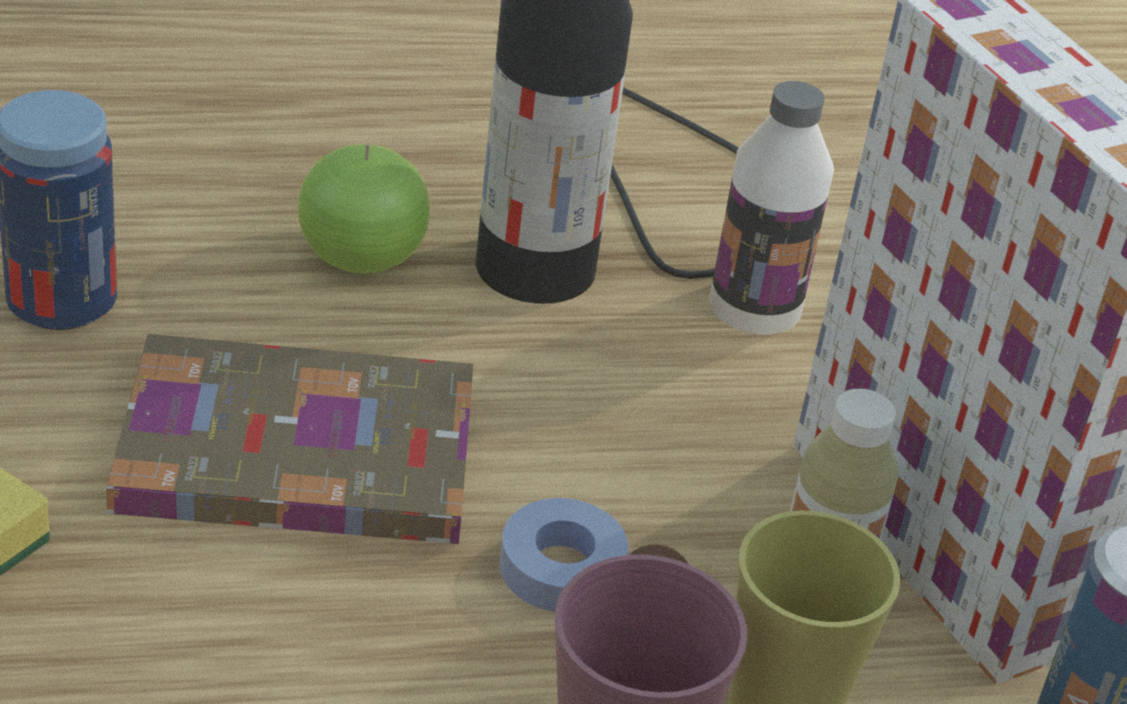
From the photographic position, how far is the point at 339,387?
46.44 inches

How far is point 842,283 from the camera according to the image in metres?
1.126

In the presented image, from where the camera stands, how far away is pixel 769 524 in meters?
1.014

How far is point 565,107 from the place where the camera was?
1.200 meters

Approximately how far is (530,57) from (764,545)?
1.079 ft

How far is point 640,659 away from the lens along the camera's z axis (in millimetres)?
1012

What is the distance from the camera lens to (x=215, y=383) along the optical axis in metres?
1.171

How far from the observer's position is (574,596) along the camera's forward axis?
967mm

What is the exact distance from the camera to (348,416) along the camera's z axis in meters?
1.161

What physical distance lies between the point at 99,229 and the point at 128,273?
85mm

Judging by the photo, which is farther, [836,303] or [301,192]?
[301,192]

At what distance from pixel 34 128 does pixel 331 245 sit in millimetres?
193

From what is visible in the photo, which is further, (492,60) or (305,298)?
(492,60)

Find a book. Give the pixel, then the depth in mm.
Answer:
[294,440], 1142 mm

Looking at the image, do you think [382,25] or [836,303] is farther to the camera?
[382,25]

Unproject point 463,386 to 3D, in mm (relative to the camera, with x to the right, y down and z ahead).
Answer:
(-57, 20, 1191)

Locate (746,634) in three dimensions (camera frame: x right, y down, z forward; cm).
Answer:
(8.3, 12.8, 95.0)

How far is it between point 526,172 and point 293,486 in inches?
9.59
